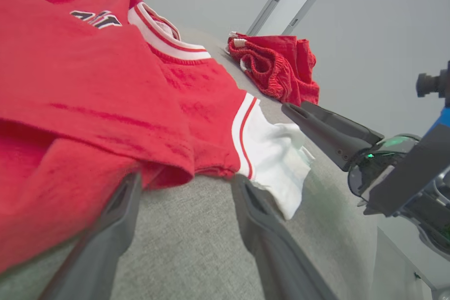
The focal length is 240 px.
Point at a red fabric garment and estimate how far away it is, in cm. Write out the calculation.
Pixel: (274, 57)
Endpoints: (272, 96), (275, 36)
Size in pixels = sqrt((275 - 272)^2 + (96 - 36)^2) = 60 px
Actual size ≈ 9.1 cm
Distance = focal length * actual size / size in pixels = 240 * 9.1 / 60 = 36.4 cm
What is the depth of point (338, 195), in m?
0.277
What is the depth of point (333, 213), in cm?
24.2
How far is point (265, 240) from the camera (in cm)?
7.2
